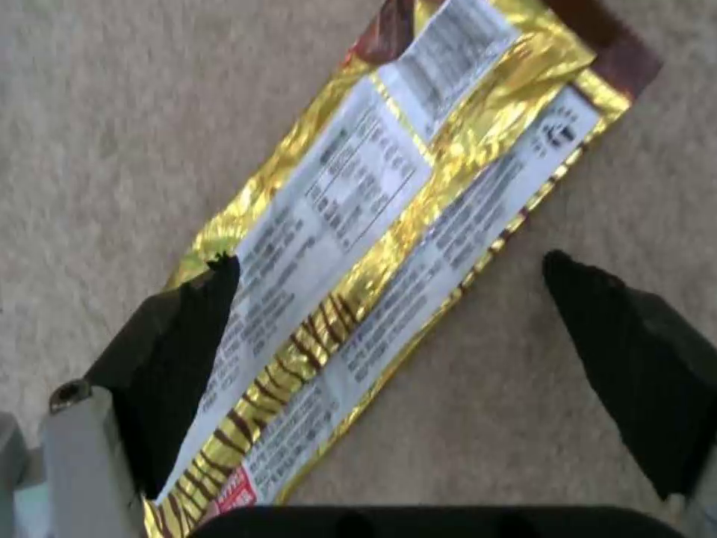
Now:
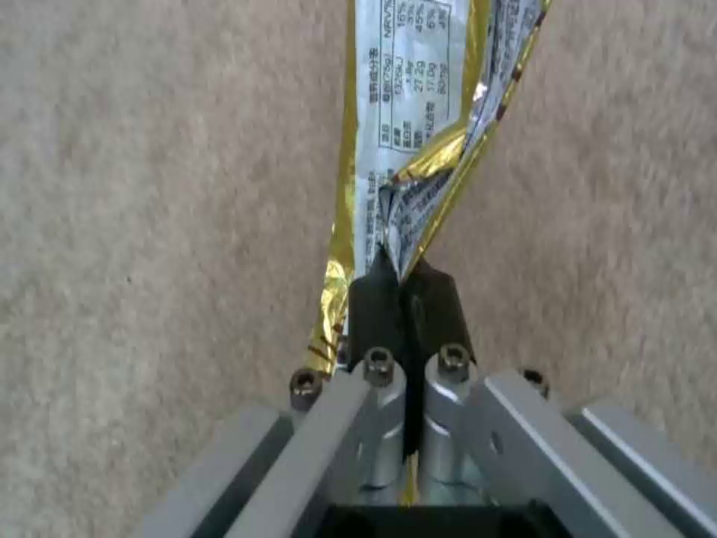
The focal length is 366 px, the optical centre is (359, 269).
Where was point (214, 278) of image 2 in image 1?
[79, 281]
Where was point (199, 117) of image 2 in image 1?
[29, 105]
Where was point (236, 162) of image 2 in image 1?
[77, 144]
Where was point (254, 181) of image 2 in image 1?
[99, 159]
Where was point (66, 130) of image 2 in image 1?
out of view
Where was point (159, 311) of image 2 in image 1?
[32, 335]
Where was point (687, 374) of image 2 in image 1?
[624, 224]
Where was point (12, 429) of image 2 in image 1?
out of view
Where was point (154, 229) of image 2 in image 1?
[9, 247]
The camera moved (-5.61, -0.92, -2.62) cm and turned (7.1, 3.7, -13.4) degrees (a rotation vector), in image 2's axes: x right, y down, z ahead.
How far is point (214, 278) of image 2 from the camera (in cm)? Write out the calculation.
In image 1: (79, 281)
Lens distortion: small
Without the rotation = (79, 281) rotated by (-7.1, -3.7, 13.4) degrees = (39, 256)
Disparity in x = 39 − 214 = -175 px
Pixels from centre = 39 − 359 = -320 px
Depth = (focal length × move right − pixels from centre × move ahead) ÷ disparity = (366 × (-5.61) − (-320) × (-2.62)) ÷ (-175) = (-2053.26 − 838.4) ÷ (-175) = -2891.66 ÷ (-175) = 16.5 cm
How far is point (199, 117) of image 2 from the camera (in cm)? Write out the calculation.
In image 1: (29, 105)
Lens distortion: small, but non-square pixels can throw off triangulation
Estimated depth ≈ 17.5 cm
